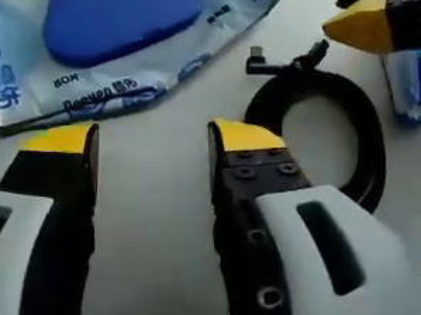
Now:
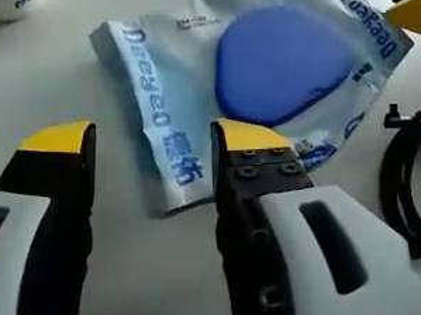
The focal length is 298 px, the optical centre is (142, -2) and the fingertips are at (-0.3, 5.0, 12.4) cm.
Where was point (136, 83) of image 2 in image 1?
out of view
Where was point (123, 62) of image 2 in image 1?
out of view
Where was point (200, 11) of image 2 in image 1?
out of view
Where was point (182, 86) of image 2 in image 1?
[15, 28]
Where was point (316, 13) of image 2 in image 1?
out of view
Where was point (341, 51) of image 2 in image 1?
out of view
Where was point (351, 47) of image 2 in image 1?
out of view
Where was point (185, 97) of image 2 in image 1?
[16, 37]
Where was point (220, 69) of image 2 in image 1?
[49, 13]
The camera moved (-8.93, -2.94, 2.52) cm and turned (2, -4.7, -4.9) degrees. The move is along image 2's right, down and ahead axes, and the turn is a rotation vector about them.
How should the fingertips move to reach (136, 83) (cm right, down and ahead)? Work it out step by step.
Match in image 1: out of view, so can't triangulate
Depth ~ 14.1 cm
Right of the camera = (x - centre x) * depth / focal length = (136 - 142) * 14.1 / 298 = -0.3 cm
Down from the camera = (y - centre y) * depth / focal length = (83 - (-2)) * 14.1 / 298 = 4.0 cm
From the fingertips = (right, down, depth) - fingertips = (-0.3, 4.0, 14.1) - (-0.3, 5.0, 12.4) = (0.0, -1.0, 1.7) cm
Would the fingertips close on that exact spot? no
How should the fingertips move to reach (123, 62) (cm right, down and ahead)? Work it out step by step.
Match in image 1: out of view, so can't triangulate
Depth ~ 14.6 cm
Right of the camera = (x - centre x) * depth / focal length = (123 - 142) * 14.6 / 298 = -0.9 cm
Down from the camera = (y - centre y) * depth / focal length = (62 - (-2)) * 14.6 / 298 = 3.1 cm
From the fingertips = (right, down, depth) - fingertips = (-0.9, 3.1, 14.6) - (-0.3, 5.0, 12.4) = (-0.6, -1.9, 2.2) cm
Would the fingertips close on that exact spot? no
